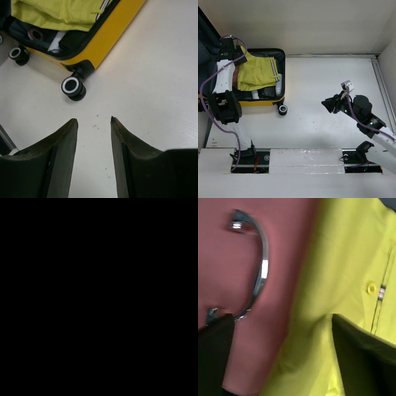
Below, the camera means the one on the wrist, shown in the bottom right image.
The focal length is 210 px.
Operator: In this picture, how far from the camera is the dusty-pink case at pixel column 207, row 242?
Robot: 18.1 centimeters
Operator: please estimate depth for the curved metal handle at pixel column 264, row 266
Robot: 16.2 centimeters
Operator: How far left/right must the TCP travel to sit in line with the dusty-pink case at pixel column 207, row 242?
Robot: Left by 6.5 centimeters
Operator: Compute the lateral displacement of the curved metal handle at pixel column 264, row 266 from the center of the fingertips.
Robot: Left by 1.4 centimeters
